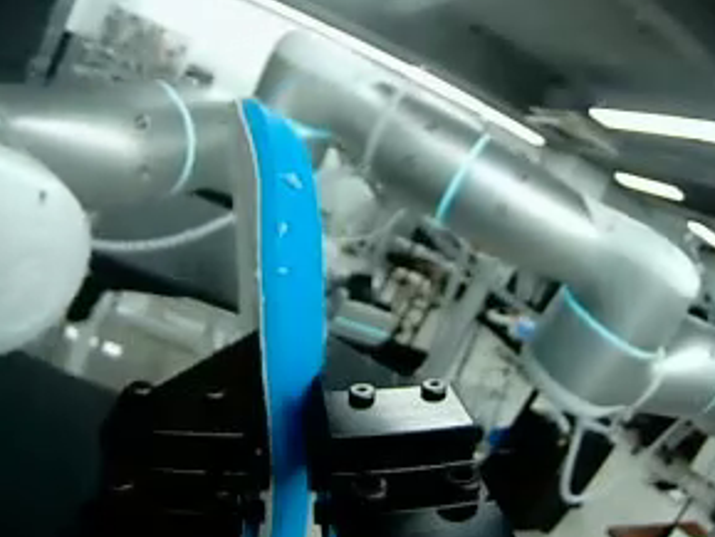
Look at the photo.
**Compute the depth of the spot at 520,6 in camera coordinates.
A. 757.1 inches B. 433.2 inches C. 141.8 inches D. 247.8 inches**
C

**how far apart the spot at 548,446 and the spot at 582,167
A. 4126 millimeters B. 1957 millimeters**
A

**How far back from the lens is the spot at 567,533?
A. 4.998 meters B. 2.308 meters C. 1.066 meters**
B

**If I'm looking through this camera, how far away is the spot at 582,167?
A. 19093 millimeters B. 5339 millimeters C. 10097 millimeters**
B

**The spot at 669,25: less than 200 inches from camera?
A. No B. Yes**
B

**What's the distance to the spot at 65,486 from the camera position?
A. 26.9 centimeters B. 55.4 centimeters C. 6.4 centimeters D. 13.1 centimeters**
B

